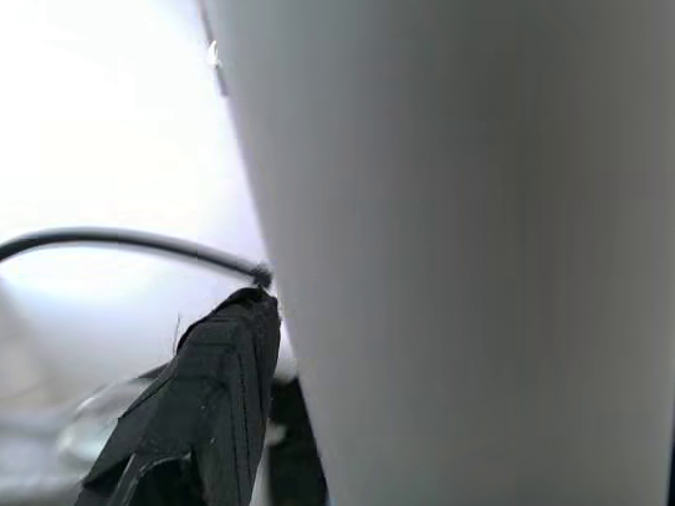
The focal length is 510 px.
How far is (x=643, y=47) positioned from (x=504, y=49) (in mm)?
16

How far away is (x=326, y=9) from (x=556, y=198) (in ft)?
0.10

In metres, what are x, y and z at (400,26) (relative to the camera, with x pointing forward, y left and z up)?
(0.048, -0.006, 0.022)

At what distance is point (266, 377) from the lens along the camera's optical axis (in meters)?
0.09

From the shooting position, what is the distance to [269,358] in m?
0.09

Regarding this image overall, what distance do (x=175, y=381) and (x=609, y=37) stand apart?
66 millimetres

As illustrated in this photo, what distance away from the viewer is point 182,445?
0.06 meters

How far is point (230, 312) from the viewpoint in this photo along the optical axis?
0.290ft

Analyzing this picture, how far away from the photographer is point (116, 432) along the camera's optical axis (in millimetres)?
67

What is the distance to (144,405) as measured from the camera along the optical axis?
68 mm

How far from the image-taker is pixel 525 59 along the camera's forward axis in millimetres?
48

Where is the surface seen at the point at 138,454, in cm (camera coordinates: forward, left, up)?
(6.1, 2.4, -2.4)

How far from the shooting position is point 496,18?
0.155 ft

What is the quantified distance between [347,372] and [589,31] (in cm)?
4.4

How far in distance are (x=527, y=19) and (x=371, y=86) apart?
0.053 feet

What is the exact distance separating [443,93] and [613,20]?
1.8cm

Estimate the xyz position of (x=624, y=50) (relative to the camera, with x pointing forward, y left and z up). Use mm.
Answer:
(50, -29, 20)

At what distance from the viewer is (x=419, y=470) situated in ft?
0.20
